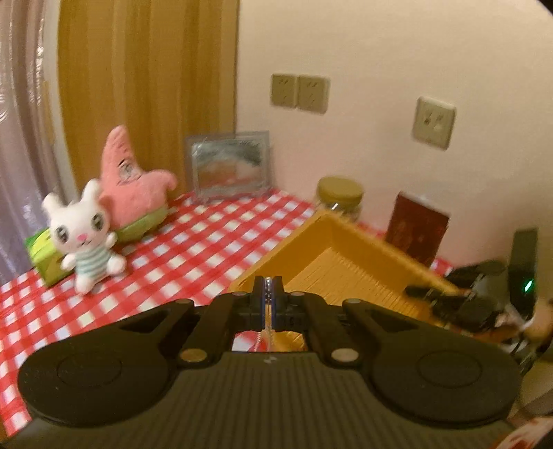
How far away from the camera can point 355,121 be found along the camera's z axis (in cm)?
53.4

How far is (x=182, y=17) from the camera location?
0.465m

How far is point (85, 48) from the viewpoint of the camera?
1.094 ft

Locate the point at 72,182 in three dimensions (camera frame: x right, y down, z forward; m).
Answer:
(-0.437, -0.080, 0.446)

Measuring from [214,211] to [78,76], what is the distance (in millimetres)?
467

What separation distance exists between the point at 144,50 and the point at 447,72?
0.641 m

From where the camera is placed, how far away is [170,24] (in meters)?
0.452

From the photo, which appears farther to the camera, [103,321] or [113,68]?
[113,68]

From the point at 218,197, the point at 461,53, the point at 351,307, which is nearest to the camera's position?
the point at 351,307

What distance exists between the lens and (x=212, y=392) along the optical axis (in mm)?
46

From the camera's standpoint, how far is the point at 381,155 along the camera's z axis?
52.5cm

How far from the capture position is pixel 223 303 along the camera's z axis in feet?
0.310

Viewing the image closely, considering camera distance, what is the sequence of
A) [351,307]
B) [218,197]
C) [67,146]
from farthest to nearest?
1. [218,197]
2. [67,146]
3. [351,307]

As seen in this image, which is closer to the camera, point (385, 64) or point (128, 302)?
point (128, 302)

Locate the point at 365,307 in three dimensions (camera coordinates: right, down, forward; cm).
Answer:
(3.5, 3.3, 8.6)

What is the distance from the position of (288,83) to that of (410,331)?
2.124 feet

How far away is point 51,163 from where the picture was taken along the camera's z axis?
3.021 ft

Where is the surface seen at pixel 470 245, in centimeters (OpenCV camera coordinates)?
(45.1, 6.0, 44.7)

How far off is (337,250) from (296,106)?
1.253 feet

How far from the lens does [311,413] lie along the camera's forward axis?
41 millimetres

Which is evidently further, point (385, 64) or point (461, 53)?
point (385, 64)

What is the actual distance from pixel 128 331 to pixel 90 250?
1.362 feet

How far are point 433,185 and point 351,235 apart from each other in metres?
0.246
